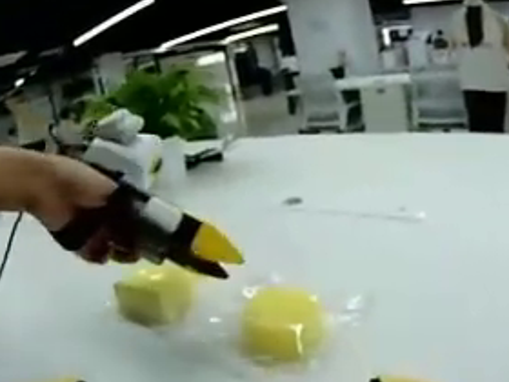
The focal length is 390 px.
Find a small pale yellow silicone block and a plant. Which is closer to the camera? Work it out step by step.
Small pale yellow silicone block: pixel (282, 330), depth ≈ 32.2 cm
Plant: pixel (169, 99), depth ≈ 92.1 cm
Comparison: 32.2 < 92.1
Answer: small pale yellow silicone block
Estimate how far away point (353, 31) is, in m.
4.843
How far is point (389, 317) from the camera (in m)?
0.347
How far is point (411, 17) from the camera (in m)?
4.956
